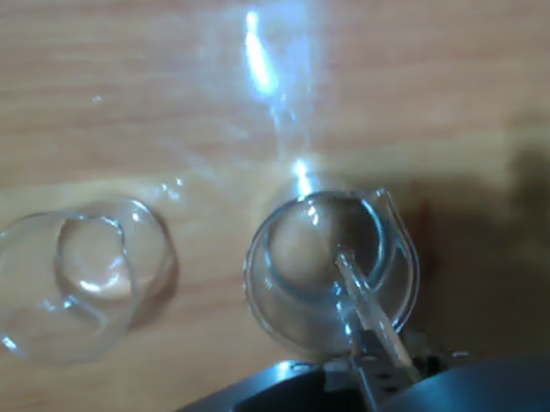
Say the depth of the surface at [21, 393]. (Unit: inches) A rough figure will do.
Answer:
17 inches.
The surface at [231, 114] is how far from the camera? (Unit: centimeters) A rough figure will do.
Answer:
41 centimeters.
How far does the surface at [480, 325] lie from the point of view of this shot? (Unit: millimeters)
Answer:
425 millimeters.
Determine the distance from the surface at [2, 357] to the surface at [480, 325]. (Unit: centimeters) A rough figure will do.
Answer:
32 centimeters.
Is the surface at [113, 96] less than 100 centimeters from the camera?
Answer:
Yes.
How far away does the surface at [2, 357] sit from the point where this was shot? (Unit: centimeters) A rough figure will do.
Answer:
44 centimeters.
